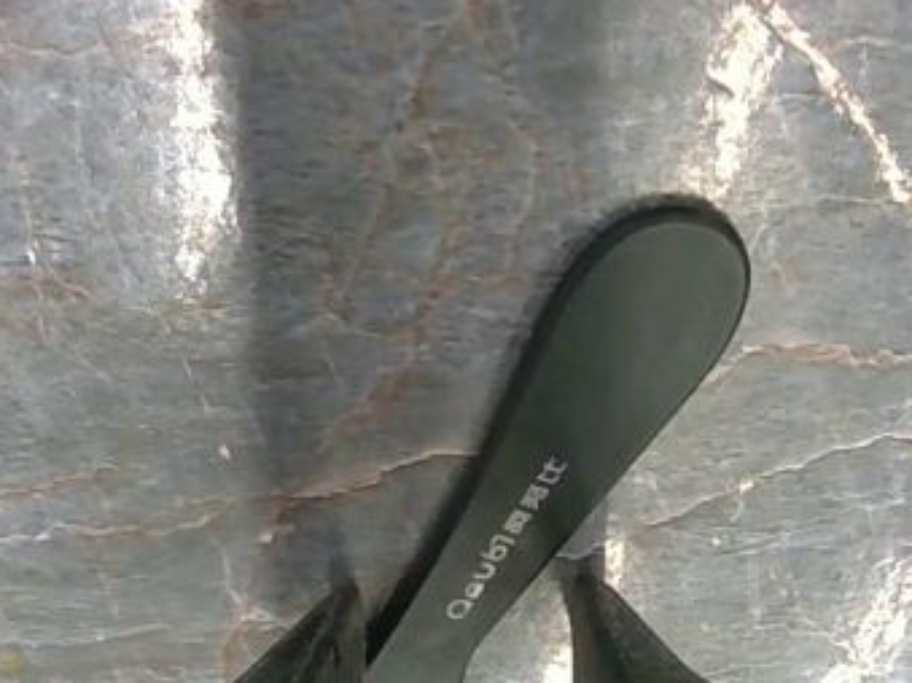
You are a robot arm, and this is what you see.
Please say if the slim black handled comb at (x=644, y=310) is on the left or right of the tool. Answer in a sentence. With the gripper as reference, the slim black handled comb at (x=644, y=310) sits to the right.
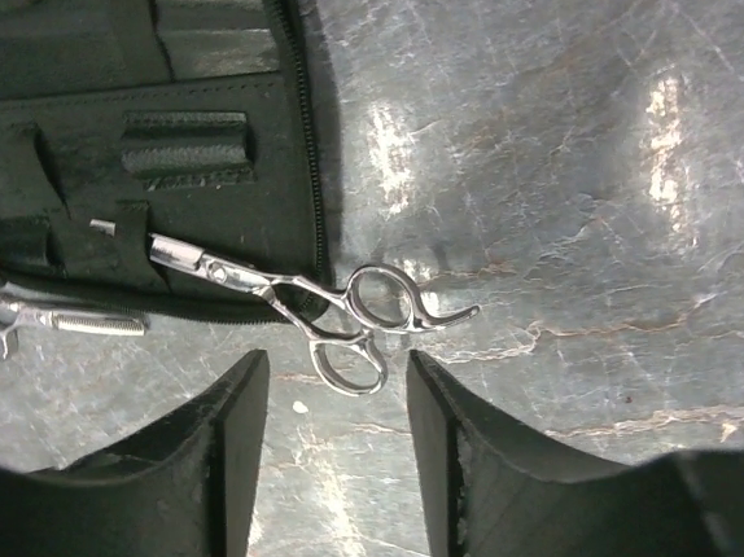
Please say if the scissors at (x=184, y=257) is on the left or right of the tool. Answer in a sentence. With the gripper as reference, the scissors at (x=184, y=257) sits to the left.
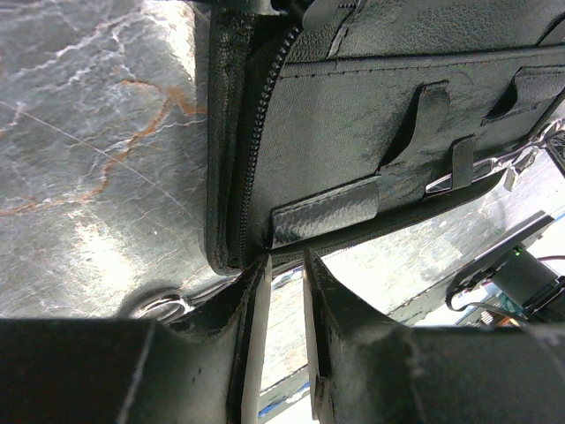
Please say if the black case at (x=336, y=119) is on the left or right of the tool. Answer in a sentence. With the gripper as reference, the black case at (x=336, y=119) sits to the right.
